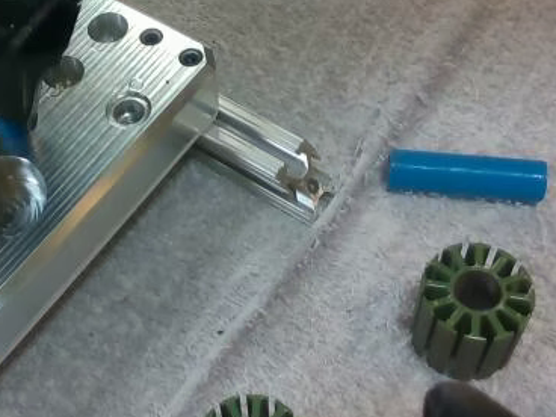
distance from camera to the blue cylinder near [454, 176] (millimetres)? 401 millimetres
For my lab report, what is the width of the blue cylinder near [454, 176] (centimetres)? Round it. 2 centimetres
